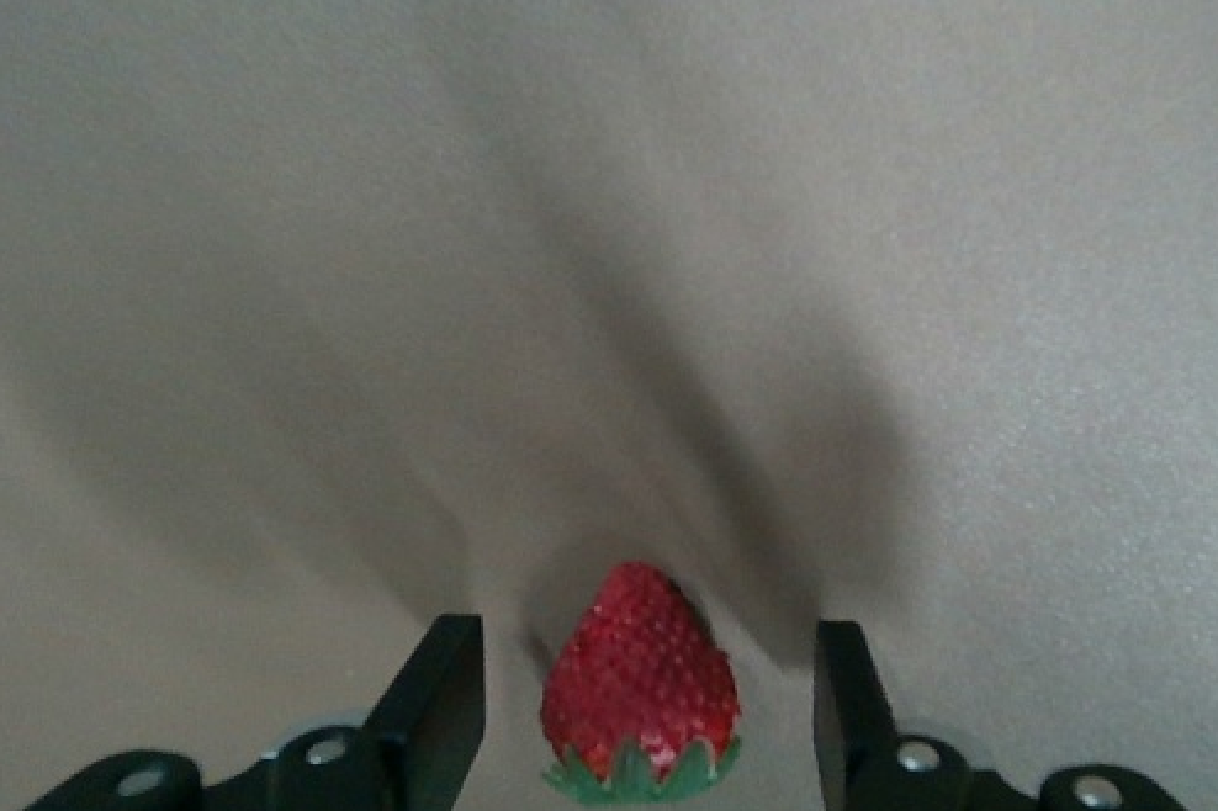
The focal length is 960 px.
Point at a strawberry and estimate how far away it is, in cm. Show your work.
Position in the image: (642, 698)
Edge pixels: (639, 563), (639, 799)
Size in pixels = 799 − 563 = 236 px
Actual size ≈ 3.6 cm
Depth = focal length × actual size / size in pixels = 960 × 3.6 / 236 = 14.6 cm
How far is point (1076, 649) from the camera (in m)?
0.158
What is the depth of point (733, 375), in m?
0.154
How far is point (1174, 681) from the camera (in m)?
0.157
